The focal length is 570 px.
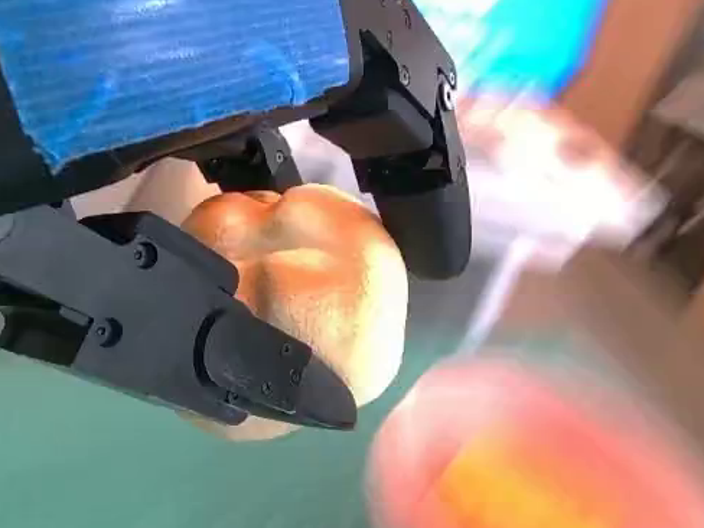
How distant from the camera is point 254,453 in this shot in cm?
38.6

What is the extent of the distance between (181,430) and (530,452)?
0.772ft

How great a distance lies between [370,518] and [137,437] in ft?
0.52

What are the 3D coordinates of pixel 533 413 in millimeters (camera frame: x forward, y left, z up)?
(392, -126, -104)

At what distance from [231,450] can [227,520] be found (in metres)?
0.05

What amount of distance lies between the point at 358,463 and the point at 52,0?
1.273 feet

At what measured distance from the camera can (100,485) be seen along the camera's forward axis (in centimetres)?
33.8

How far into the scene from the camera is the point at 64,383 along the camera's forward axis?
1.299 feet

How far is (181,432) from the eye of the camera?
386mm

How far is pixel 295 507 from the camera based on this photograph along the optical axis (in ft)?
1.18

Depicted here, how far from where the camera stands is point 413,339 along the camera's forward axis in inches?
22.38

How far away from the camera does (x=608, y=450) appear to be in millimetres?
374

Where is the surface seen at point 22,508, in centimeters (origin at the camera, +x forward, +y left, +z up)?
(31.5, 18.1, -13.4)

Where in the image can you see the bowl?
(408, 481)

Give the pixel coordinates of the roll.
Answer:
[315, 283]

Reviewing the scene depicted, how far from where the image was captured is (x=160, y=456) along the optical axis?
1.199 feet
